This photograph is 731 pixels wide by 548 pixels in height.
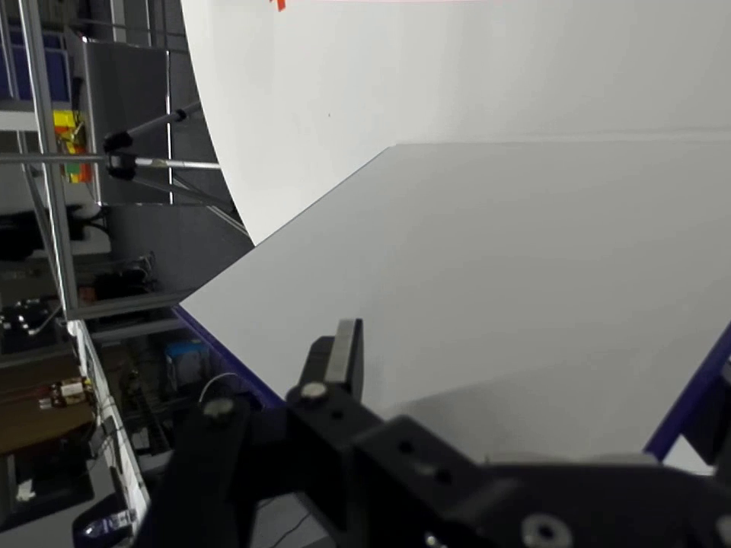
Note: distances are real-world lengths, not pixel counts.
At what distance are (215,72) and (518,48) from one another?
1.896 feet

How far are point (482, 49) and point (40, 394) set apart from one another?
16.645 ft

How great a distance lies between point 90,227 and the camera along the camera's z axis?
5955mm

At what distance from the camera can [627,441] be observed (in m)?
0.117

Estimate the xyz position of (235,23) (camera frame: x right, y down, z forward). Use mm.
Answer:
(-164, -318, 675)

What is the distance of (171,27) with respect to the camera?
12.162 feet

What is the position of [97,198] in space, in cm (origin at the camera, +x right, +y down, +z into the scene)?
(-101.8, -28.9, 206.1)

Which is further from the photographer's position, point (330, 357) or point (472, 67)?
point (472, 67)

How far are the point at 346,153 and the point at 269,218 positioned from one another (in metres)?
0.210

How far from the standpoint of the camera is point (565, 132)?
0.273 m

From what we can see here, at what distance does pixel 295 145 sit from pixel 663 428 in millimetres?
515

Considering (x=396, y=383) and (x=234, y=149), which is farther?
(x=234, y=149)

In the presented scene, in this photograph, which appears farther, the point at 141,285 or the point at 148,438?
the point at 141,285

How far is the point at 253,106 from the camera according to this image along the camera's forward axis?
0.658m

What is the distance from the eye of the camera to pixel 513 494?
7.5 centimetres

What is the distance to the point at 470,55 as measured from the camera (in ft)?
1.064

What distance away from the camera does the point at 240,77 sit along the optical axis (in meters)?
0.683
